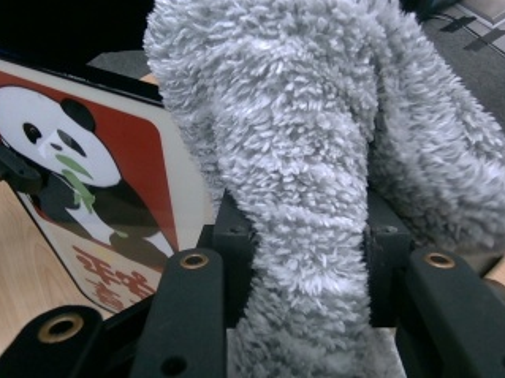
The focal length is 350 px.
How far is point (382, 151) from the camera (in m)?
0.083
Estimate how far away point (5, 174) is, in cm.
22.4
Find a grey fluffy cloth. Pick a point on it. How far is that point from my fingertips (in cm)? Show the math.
Where the fingertips would meet: at (295, 208), depth: about 11.2 cm
Grey fluffy cloth: at (322, 105), depth: about 7.6 cm
Ahead = object depth - fingertip depth = 7.6 - 11.2 = -3.6 cm
Right of the fingertips: about 0.3 cm
Down from the fingertips: about -2.5 cm
Total distance = sqrt(ahead^2 + right^2 + down^2) = sqrt((-3.6)^2 + 0.3^2 + (-2.5)^2) = 4.4 cm
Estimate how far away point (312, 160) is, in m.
0.077
